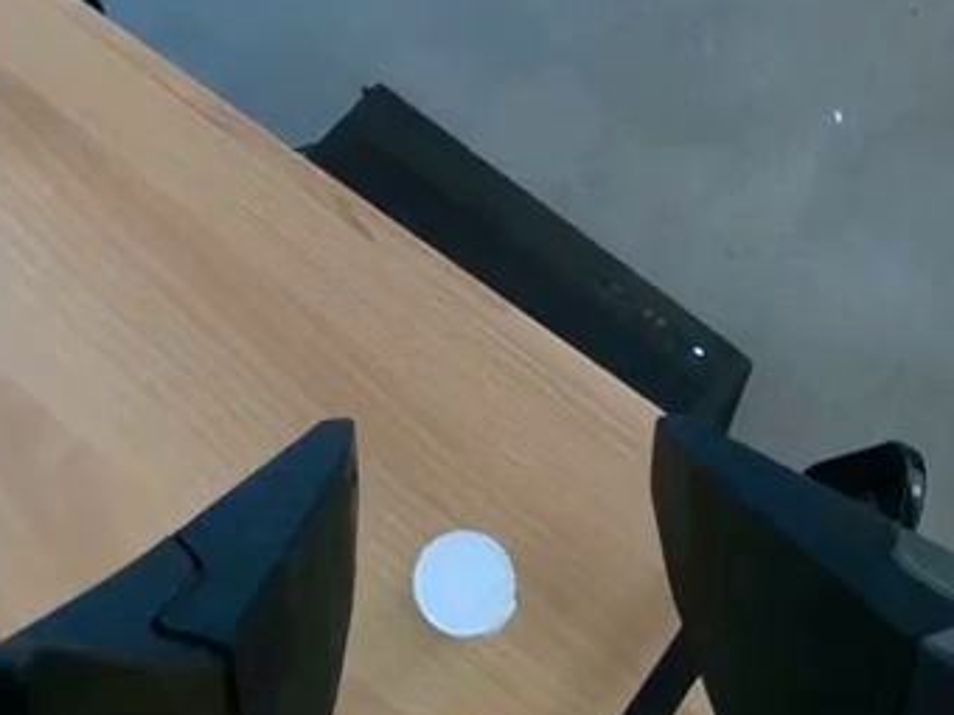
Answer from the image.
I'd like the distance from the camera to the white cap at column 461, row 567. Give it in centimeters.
23.2 cm
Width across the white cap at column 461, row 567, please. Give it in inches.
1.0 in
